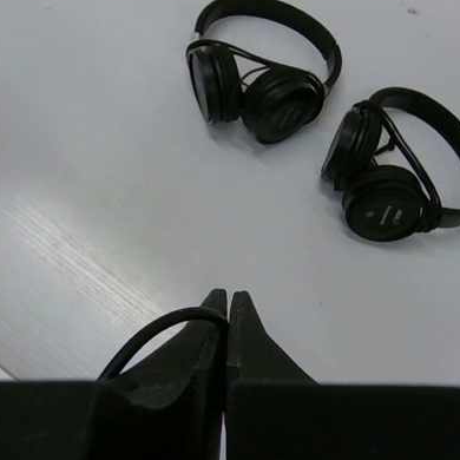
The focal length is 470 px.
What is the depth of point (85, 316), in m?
0.37
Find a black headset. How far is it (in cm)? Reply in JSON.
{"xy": [282, 100], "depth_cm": 39.1}
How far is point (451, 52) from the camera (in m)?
0.52
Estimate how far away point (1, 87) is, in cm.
42.2
